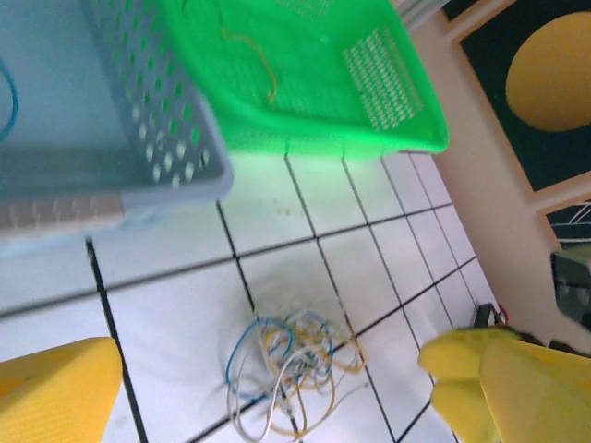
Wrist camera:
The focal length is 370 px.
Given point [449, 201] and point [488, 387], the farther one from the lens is point [449, 201].
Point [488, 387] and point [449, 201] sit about 59.6 cm from each other.
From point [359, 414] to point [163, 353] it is 18.3 cm.
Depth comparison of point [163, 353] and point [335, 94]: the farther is point [335, 94].
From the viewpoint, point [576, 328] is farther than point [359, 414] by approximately 29.6 cm.
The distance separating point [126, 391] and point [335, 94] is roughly 41.3 cm.
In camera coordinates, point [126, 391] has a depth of 19.9 cm.
